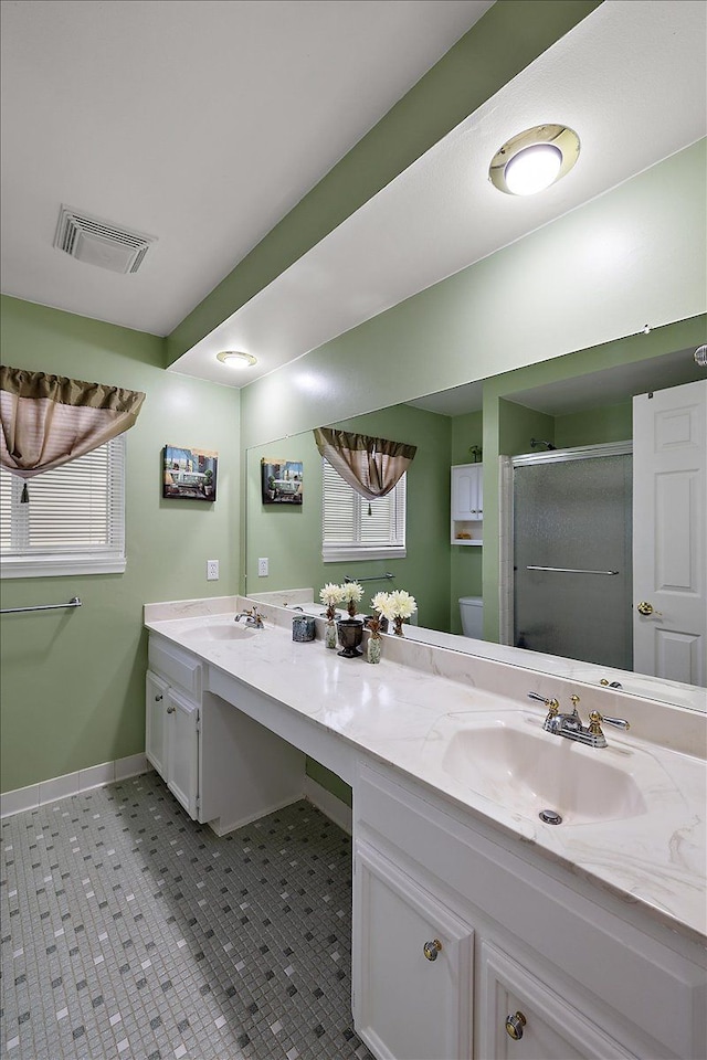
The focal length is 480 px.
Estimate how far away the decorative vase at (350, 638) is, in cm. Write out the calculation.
Endpoints: (349, 617), (349, 658)
Physical span ≈ 16.9 cm
Apparent span = 658 - 617 = 41 px
Distance = focal length * physical span / apparent span = 480 * 16.9 / 41 = 197.9 cm
